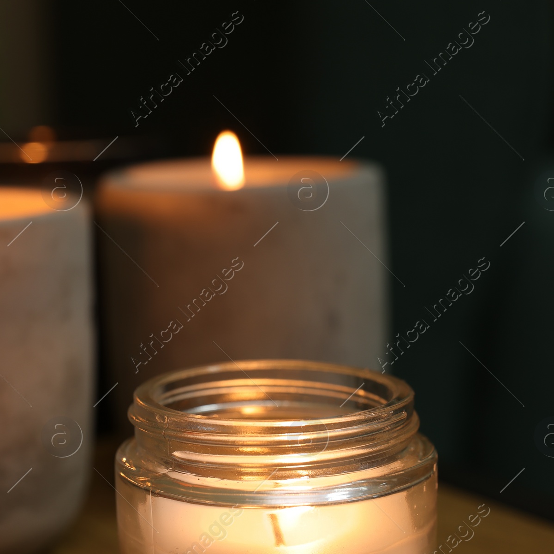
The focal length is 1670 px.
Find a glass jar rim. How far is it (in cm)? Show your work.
Location: (277, 431)
Opposite edges: (134, 425), (430, 444)
Span in pixels = sqrt((430 - 134)^2 + (444 - 425)^2) = 297 px
Real span ≈ 6.0 cm
Depth = focal length * real span / span in pixels = 1670 * 6.0 / 297 = 33.7 cm
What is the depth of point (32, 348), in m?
0.401
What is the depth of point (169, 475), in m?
0.336
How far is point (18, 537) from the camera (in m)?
0.406
